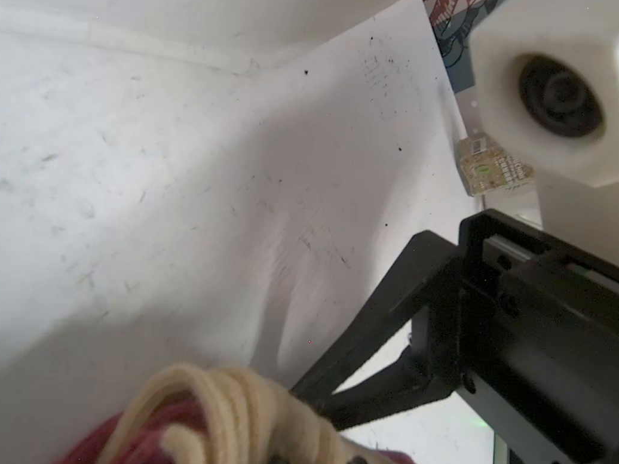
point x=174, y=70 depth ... 12 cm
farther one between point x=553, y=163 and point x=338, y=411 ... Point x=338, y=411
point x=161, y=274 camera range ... 10 cm
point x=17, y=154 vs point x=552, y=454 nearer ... Point x=17, y=154
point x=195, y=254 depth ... 11 cm
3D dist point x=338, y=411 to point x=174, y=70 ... 11 cm
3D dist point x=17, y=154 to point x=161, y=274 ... 4 cm
